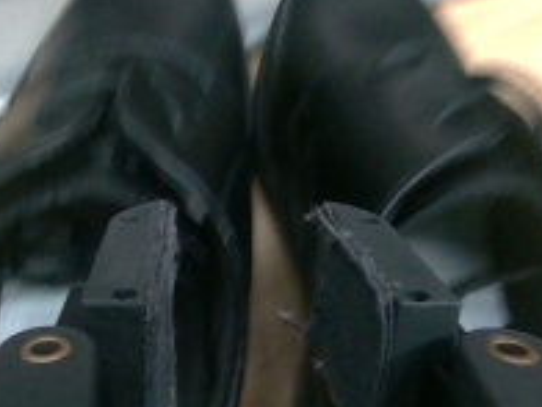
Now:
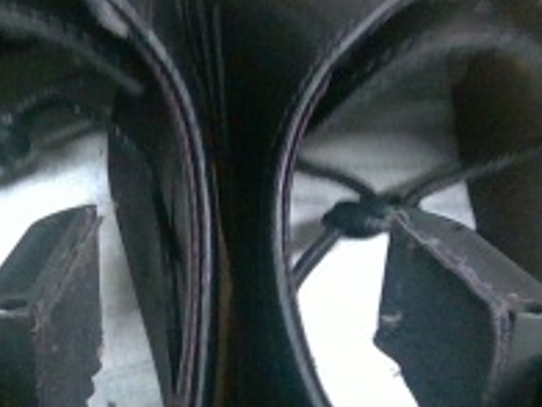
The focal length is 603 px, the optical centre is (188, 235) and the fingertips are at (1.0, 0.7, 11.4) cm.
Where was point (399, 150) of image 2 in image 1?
[450, 258]
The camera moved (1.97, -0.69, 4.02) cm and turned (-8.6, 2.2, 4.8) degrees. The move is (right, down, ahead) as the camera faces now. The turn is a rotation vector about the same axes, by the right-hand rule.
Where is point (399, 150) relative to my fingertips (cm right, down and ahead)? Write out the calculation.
Same point in image 1: (450, 258)
Lens distortion: small, but there's too little parallax to triangulate reliably
Depth: about 20.1 cm
Right of the camera = (x - centre x) * depth / focal length = (399 - 188) * 20.1 / 603 = 7.0 cm
Down from the camera = (y - centre y) * depth / focal length = (150 - 235) * 20.1 / 603 = -2.8 cm
From the fingertips = (right, down, depth) - fingertips = (7.0, -2.8, 20.1) - (1.0, 0.7, 11.4) = (6.0, -3.5, 8.7) cm
Between the fingers? no
